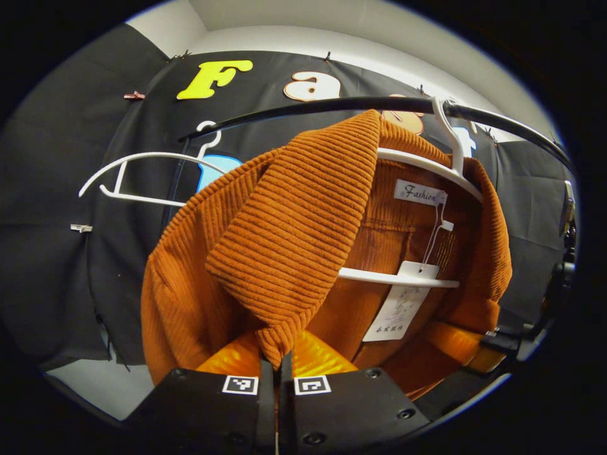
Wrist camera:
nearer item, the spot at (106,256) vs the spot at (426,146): the spot at (426,146)
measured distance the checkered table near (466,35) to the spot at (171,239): no checkered table visible
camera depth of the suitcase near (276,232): no suitcase in view
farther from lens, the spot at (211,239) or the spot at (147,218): the spot at (147,218)
